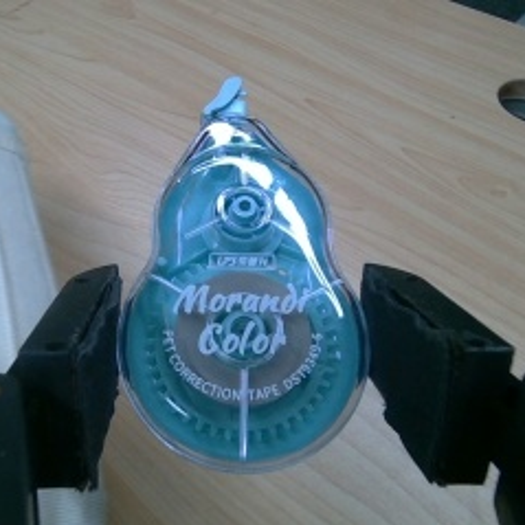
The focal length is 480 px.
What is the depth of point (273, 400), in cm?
8.0
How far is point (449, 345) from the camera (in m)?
0.068
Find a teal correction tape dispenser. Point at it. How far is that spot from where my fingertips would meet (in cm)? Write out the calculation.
Where the fingertips would meet: pixel (236, 300), depth ≈ 11.2 cm
Teal correction tape dispenser: pixel (242, 343), depth ≈ 8.0 cm
Forward = object depth - fingertip depth = 8.0 - 11.2 = -3.2 cm
Right of the fingertips ≈ -0.2 cm
Down from the fingertips ≈ 0.5 cm
Total distance = √(forward² + right² + down²) = √((-3.2)² + (-0.2)² + 0.5²) = 3.2 cm
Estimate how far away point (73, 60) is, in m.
0.371
